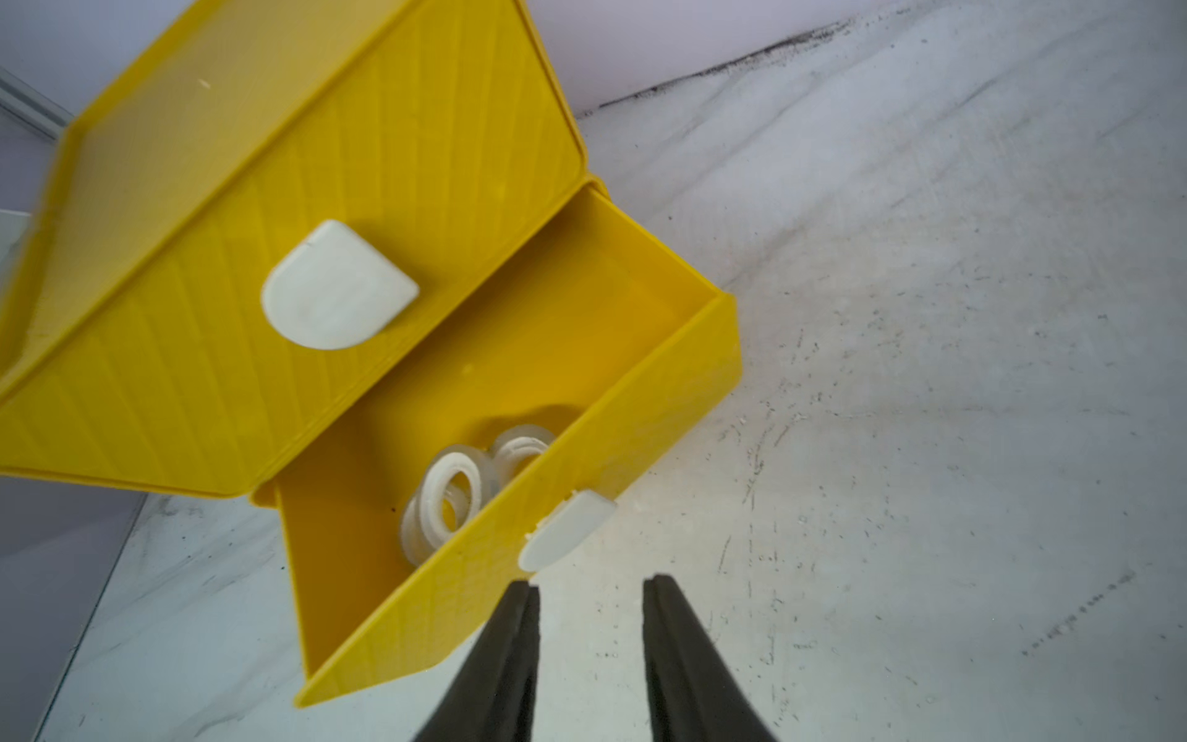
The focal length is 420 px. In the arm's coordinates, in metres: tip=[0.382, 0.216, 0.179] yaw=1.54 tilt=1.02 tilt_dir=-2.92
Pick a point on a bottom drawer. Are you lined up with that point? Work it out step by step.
Bottom drawer: at (591, 346)
Spot straight below the gripper: (703, 606)
Gap right in the image ≈ -0.028 m
Gap up in the image ≈ 0.109 m
Image right, in the arm's axes = (cos(yaw), sin(yaw)) = (cos(1.54), sin(1.54)) = (0.031, 1.000)
Image up, in the arm's axes = (-sin(yaw), cos(yaw)) = (-1.000, 0.031)
Move = gap right * image right + gap up * image up = -0.028 * (0.031, 1.000) + 0.109 * (-1.000, 0.031) = (-0.110, -0.025) m
New position = tip + move = (0.382, 0.216) + (-0.110, -0.025) = (0.272, 0.191) m
Length of the move = sqrt((-0.110)^2 + (-0.025)^2) = 0.113 m
Lined up (within 0.02 m)? 0.113 >= 0.02, so no
